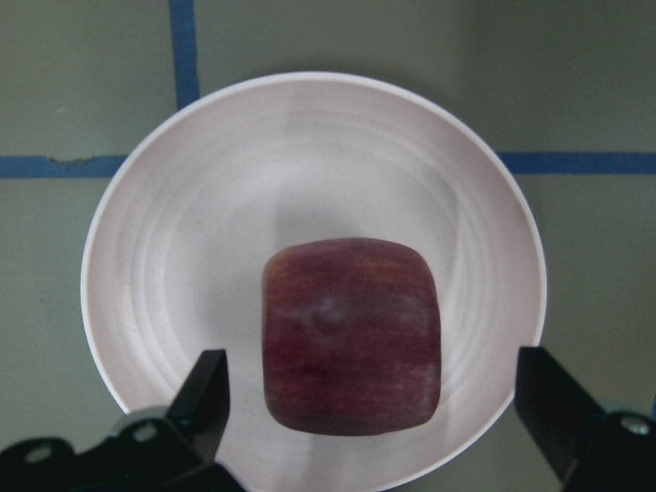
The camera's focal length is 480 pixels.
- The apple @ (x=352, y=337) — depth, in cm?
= 15.3
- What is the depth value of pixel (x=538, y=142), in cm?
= 21.3
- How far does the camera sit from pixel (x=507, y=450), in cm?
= 26.3
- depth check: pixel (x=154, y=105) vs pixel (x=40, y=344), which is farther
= pixel (x=40, y=344)
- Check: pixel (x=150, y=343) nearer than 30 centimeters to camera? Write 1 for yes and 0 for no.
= 1
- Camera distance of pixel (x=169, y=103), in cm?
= 20.5
